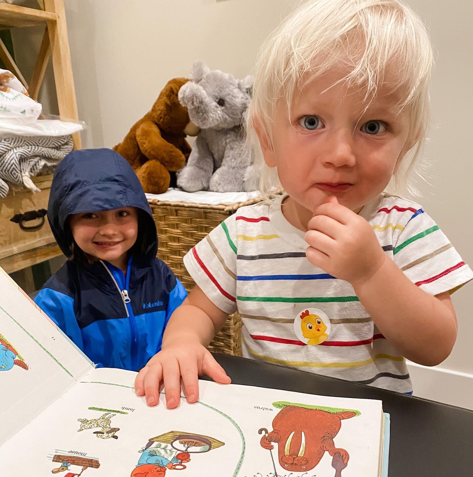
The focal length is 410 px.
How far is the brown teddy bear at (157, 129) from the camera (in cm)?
125.0
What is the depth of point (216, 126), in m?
1.199
